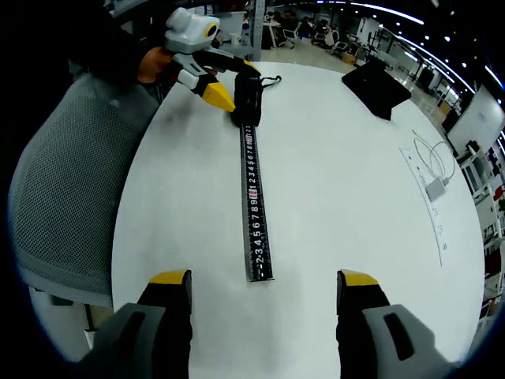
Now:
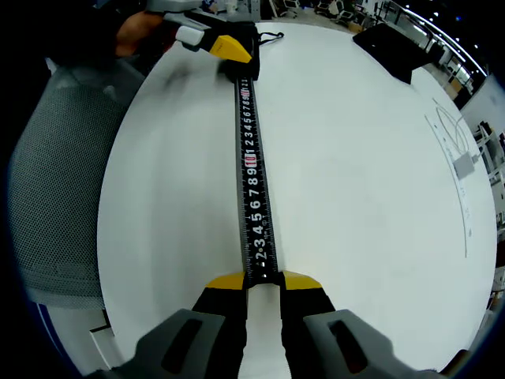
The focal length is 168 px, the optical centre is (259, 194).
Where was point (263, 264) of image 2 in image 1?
[261, 266]
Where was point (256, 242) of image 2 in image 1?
[256, 250]
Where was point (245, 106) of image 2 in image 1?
[248, 151]
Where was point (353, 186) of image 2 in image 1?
[327, 213]
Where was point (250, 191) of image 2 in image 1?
[253, 216]
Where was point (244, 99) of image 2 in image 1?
[248, 144]
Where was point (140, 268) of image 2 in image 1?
[151, 270]
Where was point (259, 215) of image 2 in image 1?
[258, 233]
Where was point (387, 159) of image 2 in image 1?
[358, 191]
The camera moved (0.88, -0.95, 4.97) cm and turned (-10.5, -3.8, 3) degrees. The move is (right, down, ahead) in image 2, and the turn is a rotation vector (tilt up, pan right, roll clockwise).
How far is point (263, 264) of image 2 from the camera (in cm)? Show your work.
Same point in image 1: (261, 266)
Lens distortion: small
With the camera's turn undone = (261, 266) rotated by (10.5, 3.8, -3) degrees = (275, 232)
Parallax in y = 232 - 264 = -32 px
Pixels from centre = 232 - 194 = 38 px
Depth = (focal length · move down - pixels from centre · move ahead) / parallax = (168 · (-0.95) - 38 · 4.97) / (-32) = (-159.6 - 188.86) / (-32) = -348.46 / (-32) = 10.9 cm
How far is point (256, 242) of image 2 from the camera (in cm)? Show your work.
Same point in image 1: (256, 250)
Lens distortion: small
With the camera's turn undone = (256, 250) rotated by (10.5, 3.8, -3) degrees = (269, 217)
Parallax in y = 217 - 242 = -25 px
Pixels from centre = 217 - 194 = 23 px
Depth = (focal length · move down - pixels from centre · move ahead) / parallax = (168 · (-0.95) - 23 · 4.97) / (-25) = (-159.6 - 114.31) / (-25) = -273.91 / (-25) = 11.0 cm
